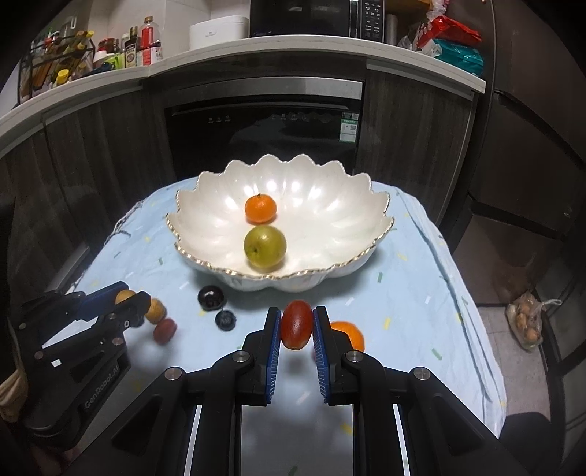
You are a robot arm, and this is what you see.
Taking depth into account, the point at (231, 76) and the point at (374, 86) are 36.8 centimetres apart.
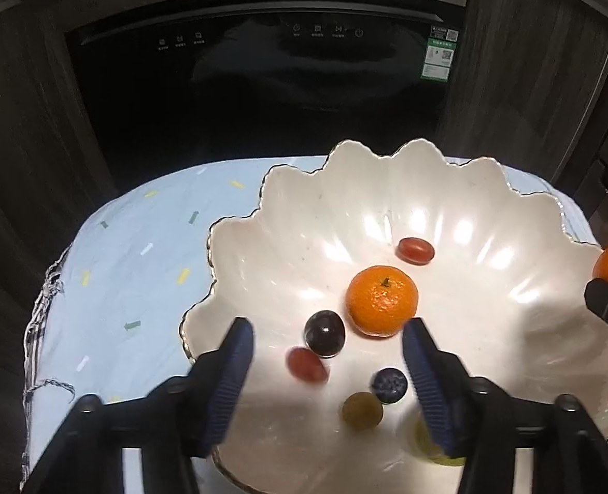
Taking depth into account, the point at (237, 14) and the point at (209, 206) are 26.2 centimetres apart.
